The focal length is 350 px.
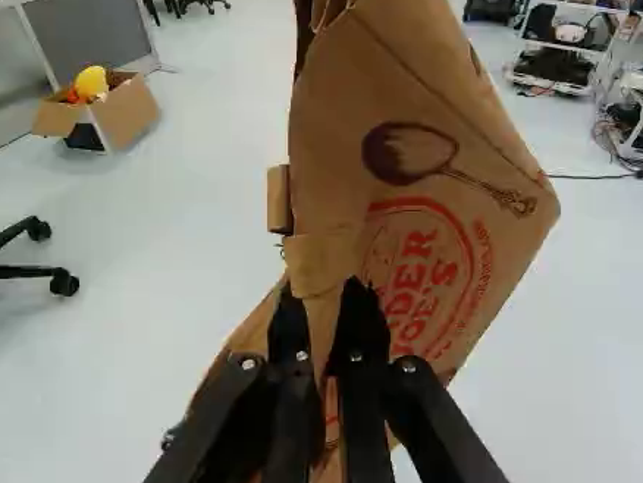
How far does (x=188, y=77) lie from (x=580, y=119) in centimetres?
290.2

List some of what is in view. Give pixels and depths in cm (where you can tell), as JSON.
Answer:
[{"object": "grocery bag", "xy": [411, 168]}, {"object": "open cardboard box", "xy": [122, 113], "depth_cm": 184.3}]

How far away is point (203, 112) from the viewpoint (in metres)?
2.28

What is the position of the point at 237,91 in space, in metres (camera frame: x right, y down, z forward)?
(-0.627, -1.113, 2.528)

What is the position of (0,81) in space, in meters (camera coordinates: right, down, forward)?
(-1.739, -0.867, 1.832)

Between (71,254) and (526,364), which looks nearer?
(526,364)

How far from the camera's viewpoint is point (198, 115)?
2.25 m

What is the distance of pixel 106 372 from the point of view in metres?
1.05

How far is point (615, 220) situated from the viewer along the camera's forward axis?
1.52 m

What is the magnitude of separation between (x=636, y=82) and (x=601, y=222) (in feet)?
3.28

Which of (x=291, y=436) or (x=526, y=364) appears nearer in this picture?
(x=291, y=436)

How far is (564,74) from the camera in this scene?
248.8cm

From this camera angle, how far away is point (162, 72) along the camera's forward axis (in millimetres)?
2822

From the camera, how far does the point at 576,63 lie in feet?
8.30

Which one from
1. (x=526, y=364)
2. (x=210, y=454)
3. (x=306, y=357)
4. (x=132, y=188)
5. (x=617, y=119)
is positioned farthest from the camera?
(x=617, y=119)

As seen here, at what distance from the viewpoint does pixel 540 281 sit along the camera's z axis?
1285 mm

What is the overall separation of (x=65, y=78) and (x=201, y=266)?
5.908 feet

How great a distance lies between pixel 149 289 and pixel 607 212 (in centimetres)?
196.8
